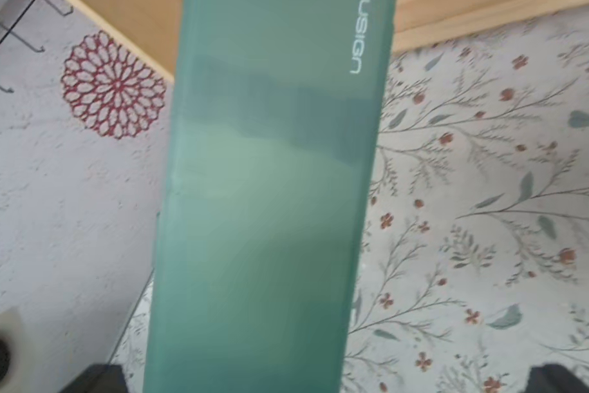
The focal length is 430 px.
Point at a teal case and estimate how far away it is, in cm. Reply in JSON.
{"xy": [289, 11], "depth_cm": 14.4}
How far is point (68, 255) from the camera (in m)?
0.679
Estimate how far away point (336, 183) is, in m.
0.150
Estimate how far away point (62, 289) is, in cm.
67.1
